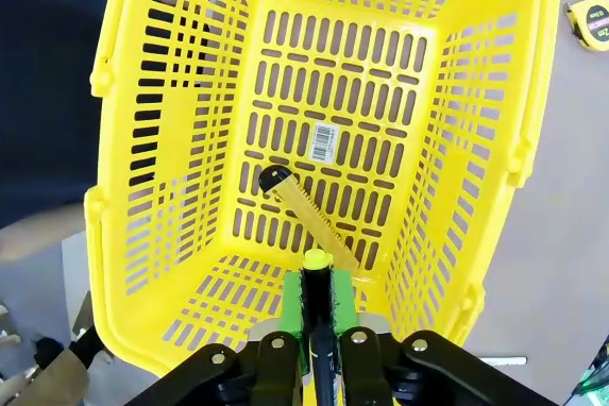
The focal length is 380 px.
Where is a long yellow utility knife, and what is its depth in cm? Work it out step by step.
Location: (309, 224)
Edge pixels: (264, 168), (358, 264)
Span in the image = √((358 − 264)² + (264 − 168)²) = 134 px
True span ≈ 14.5 cm
Distance from the camera = focal length × true span ÷ span in the image = 380 × 14.5 ÷ 134 = 41.1 cm
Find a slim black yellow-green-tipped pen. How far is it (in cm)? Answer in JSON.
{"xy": [317, 261], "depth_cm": 14.3}
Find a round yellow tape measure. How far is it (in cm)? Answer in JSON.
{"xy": [593, 22], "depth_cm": 29.4}
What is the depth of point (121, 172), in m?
0.253
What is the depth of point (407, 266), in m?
0.338
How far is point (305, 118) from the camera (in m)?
0.387
